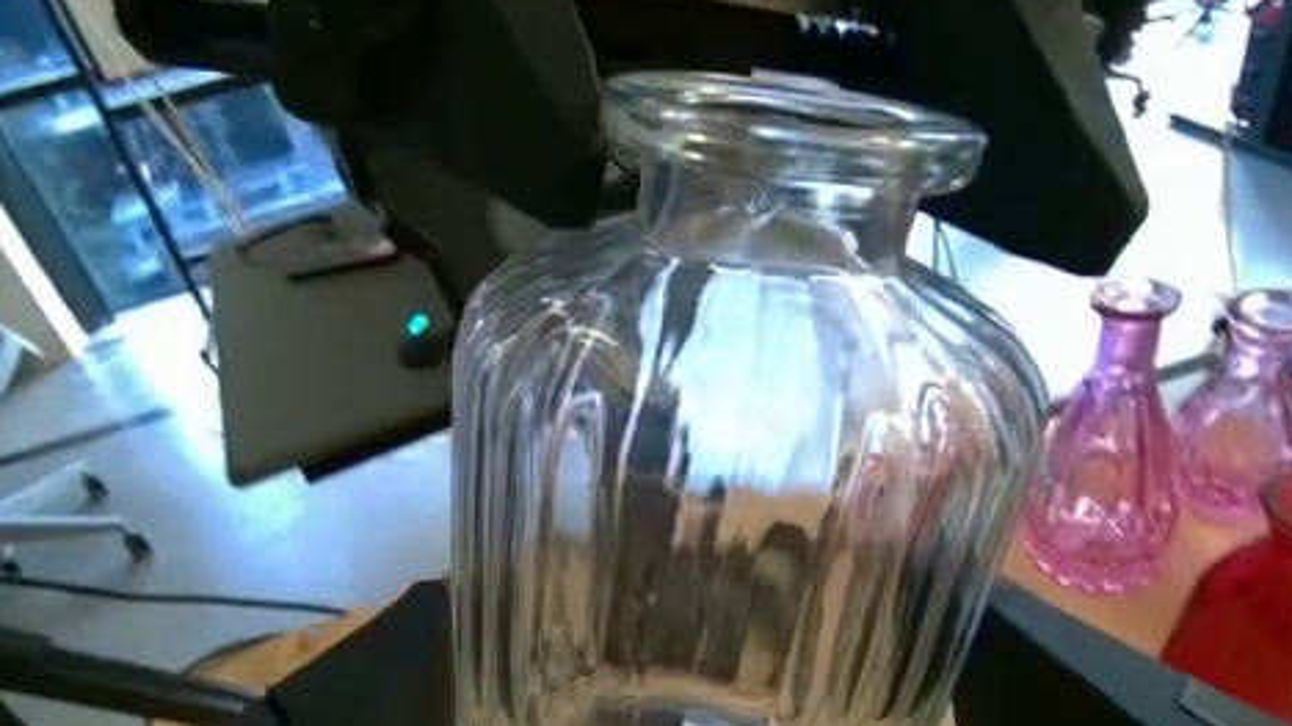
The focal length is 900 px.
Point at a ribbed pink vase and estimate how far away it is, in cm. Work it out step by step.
Location: (1097, 531)
Endpoints: (1078, 586), (1171, 288)
Apparent span = √((1171 − 1078)² + (586 − 288)²) = 312 px
True span ≈ 14.5 cm
Depth = focal length × true span ÷ apparent span = 900 × 14.5 ÷ 312 = 41.8 cm
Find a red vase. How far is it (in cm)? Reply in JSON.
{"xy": [1279, 625], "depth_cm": 32.9}
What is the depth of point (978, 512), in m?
0.077
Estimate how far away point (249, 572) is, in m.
2.117
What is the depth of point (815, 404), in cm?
7.2
